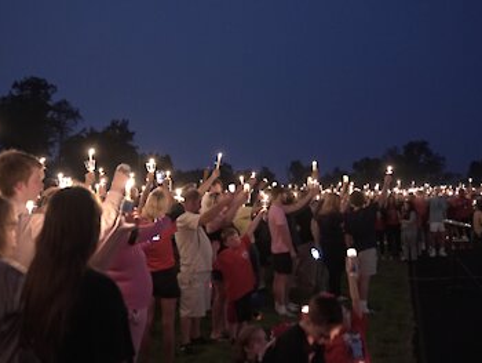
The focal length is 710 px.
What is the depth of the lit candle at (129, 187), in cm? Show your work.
Edge pixels: (133, 172), (126, 199)
Actual size ≈ 18.4 cm
Size in pixels = sqrt((133 - 126)^2 + (199 - 172)^2) = 28 px
Distance from the camera = focal length * actual size / size in pixels = 710 * 18.4 / 28 = 466.6 cm
